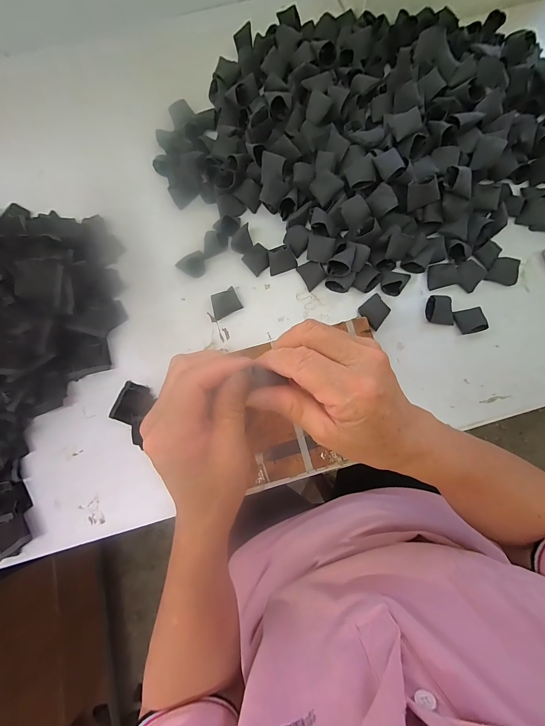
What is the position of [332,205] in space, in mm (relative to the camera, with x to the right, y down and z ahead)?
(88, -230, 443)

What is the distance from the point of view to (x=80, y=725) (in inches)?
31.21

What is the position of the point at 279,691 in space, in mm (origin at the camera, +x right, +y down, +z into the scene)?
(5, 226, 211)

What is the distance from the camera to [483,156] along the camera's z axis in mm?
418

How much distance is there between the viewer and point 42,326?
387mm

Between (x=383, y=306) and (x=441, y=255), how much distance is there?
4.76 inches

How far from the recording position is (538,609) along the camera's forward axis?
19.3cm

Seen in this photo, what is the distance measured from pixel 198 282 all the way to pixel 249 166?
0.626ft

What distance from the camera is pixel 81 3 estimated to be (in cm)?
62.1

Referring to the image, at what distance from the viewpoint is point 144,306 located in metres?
0.460

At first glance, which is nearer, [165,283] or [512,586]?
[512,586]

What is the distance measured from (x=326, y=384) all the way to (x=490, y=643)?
0.201m

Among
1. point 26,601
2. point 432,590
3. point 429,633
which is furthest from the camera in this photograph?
point 26,601

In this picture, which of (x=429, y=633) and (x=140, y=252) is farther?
(x=140, y=252)

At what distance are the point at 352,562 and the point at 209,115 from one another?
25.99 inches

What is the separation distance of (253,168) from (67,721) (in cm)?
125.1

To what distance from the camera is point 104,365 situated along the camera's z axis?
424 millimetres

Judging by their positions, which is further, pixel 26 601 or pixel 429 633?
pixel 26 601

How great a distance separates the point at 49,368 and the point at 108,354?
0.069 metres

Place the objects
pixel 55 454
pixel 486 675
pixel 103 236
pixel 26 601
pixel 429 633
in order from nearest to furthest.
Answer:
1. pixel 486 675
2. pixel 429 633
3. pixel 55 454
4. pixel 103 236
5. pixel 26 601

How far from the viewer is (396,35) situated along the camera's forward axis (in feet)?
1.672

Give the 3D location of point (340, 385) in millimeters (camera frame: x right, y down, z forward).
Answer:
(35, 12, 157)

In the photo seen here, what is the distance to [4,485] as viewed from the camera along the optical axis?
1.305 ft
